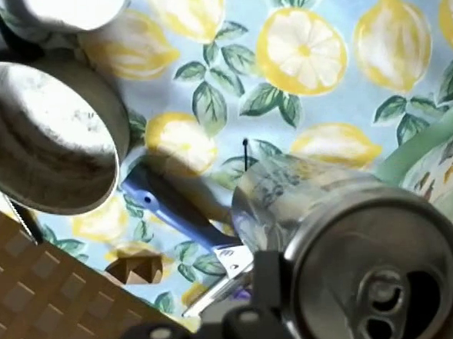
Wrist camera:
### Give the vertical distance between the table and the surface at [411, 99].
0 centimeters

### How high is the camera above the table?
45 centimeters

